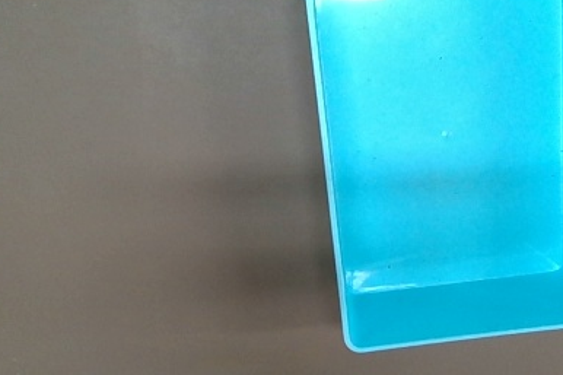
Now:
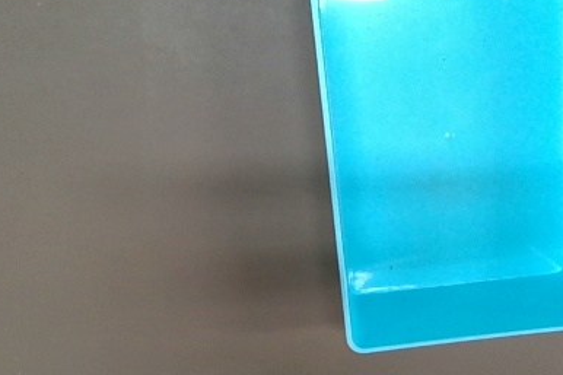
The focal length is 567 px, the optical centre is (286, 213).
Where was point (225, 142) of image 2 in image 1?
[222, 142]
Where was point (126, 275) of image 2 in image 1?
[123, 275]
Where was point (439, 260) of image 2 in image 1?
[437, 259]
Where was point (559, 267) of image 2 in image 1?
[557, 266]
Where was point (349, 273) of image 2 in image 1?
[346, 273]
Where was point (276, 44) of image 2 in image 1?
[272, 44]
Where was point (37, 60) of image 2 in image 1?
[33, 61]
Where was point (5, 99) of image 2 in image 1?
[1, 101]
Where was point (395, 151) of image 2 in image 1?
[393, 150]
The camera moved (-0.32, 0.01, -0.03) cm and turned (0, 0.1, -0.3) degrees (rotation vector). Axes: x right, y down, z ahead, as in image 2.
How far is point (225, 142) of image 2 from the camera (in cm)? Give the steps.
In image 1: (222, 142)
Lens distortion: small
With the camera's turn undone = (222, 142) rotated by (0, -0.1, 0.3) degrees = (221, 142)
Shift in x = 221 - 225 = -4 px, too small to triangulate
Depth: about 53.4 cm
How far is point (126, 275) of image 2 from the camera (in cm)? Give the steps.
In image 1: (123, 275)
Lens distortion: small
With the camera's turn undone = (123, 275) rotated by (0, -0.1, 0.3) degrees = (122, 274)
Shift in x = 122 - 126 = -4 px, too small to triangulate
Depth: about 56.7 cm
